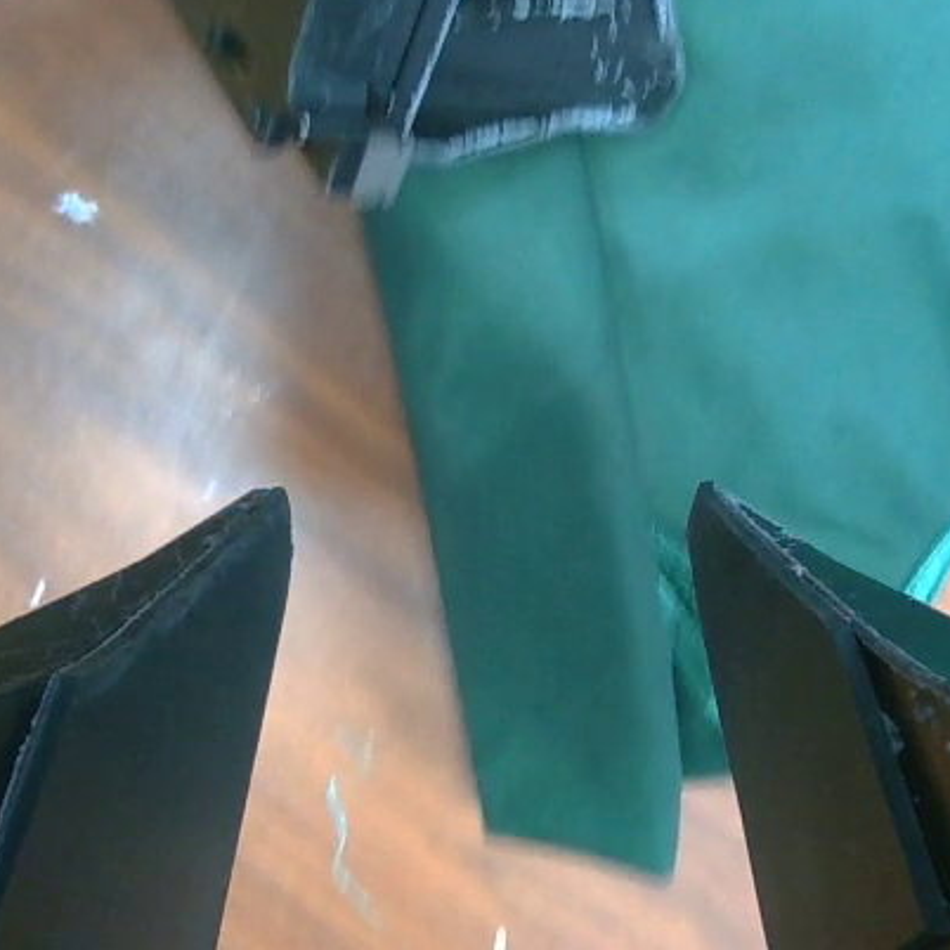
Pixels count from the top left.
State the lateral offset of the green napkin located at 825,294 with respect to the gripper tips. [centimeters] right 7.7 centimeters
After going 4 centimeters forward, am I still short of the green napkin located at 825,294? yep
